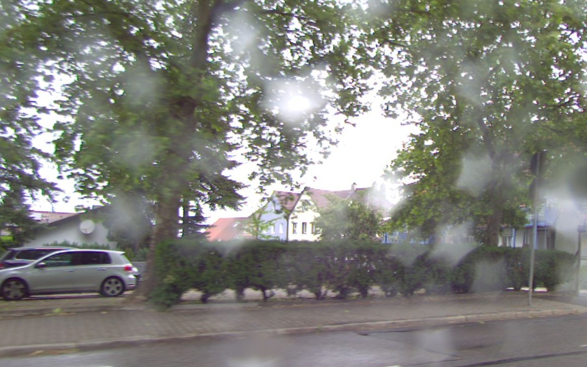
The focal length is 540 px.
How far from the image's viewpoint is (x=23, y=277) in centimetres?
1589

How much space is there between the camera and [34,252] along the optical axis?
1618 cm

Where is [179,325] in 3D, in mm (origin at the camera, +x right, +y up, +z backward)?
(-1826, -2206, -8662)

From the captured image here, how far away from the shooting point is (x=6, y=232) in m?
36.7

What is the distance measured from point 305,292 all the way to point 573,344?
8043mm

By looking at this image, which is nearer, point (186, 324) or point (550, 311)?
point (186, 324)

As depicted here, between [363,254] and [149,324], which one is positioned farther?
[363,254]

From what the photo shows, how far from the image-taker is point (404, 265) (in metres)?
12.8

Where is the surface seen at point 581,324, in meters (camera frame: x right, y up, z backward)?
(5.29, -2.46, -9.20)

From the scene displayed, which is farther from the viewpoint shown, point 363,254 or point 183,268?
point 363,254

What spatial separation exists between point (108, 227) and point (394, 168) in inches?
855

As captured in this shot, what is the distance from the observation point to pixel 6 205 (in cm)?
3080

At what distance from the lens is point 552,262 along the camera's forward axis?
14.7 metres

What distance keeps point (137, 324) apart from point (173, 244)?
2.23 m

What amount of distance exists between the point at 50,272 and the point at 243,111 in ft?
28.6

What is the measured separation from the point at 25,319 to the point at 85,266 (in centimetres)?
780

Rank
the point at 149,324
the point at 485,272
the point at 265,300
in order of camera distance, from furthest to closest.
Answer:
the point at 485,272 → the point at 265,300 → the point at 149,324

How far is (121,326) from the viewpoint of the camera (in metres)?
8.52

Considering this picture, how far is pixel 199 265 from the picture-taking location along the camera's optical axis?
11013 mm

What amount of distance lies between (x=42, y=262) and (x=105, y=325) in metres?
8.66

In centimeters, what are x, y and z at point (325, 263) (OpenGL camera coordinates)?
(79, -183, -1260)

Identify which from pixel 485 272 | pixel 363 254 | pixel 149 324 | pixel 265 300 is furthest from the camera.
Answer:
pixel 485 272

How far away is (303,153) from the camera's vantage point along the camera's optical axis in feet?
49.2
